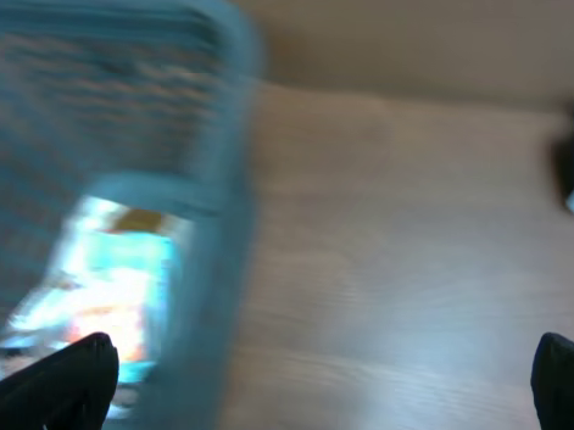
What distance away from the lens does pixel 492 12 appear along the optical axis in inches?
17.22

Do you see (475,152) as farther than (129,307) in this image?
Yes

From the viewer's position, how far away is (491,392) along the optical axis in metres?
0.411

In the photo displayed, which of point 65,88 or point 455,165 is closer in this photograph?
point 65,88

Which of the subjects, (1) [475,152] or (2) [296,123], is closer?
(1) [475,152]

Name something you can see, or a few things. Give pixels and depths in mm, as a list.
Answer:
- colourful packet [110,294]: 449 mm

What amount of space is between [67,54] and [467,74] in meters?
0.474

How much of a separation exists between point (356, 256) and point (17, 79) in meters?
0.398

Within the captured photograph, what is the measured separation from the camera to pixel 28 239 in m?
0.449

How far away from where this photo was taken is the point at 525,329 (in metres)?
0.430

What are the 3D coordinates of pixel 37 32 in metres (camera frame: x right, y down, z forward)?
(-0.207, -0.152, 0.344)

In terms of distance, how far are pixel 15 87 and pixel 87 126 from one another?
0.074 metres

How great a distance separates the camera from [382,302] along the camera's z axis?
46.3 centimetres

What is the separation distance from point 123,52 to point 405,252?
366mm

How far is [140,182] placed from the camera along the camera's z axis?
0.527 meters

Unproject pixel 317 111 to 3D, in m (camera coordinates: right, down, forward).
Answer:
(0.046, -0.153, 0.583)

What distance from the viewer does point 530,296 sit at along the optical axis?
0.444 meters

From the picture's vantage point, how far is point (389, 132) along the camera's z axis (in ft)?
1.822
